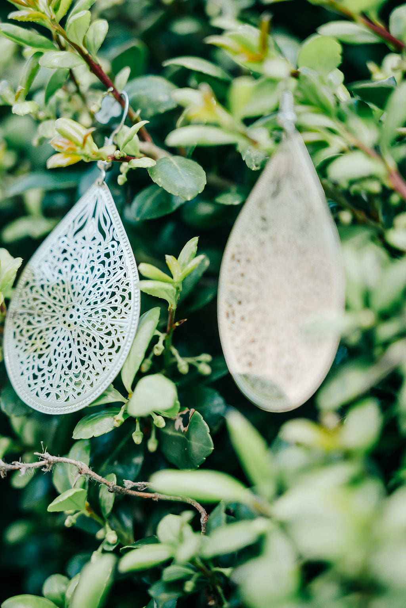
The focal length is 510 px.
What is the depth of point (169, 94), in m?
0.15
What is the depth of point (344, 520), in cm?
8.5
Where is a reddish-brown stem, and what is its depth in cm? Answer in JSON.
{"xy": [104, 81], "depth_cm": 14.0}
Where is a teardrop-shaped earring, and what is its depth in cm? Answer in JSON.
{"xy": [280, 281], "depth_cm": 11.9}
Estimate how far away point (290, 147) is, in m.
0.12
